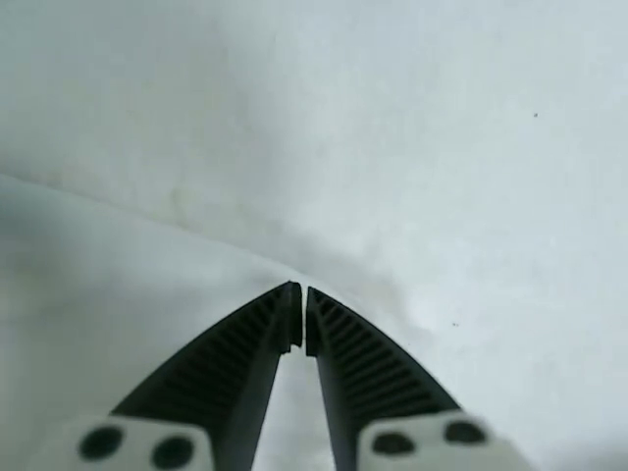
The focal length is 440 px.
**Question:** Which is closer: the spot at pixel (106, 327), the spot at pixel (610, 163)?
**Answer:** The spot at pixel (610, 163) is the nearer one.

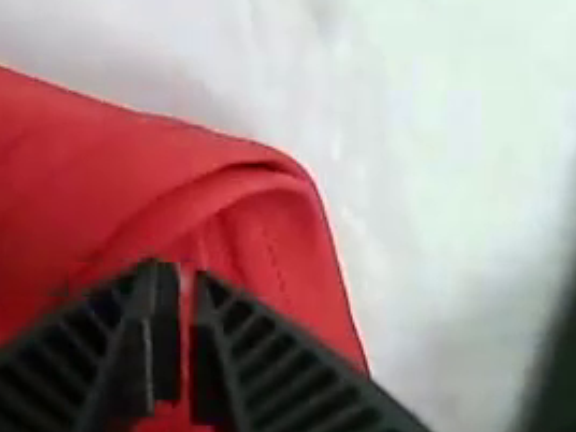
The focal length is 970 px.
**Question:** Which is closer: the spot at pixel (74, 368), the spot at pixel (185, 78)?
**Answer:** The spot at pixel (74, 368) is the nearer one.

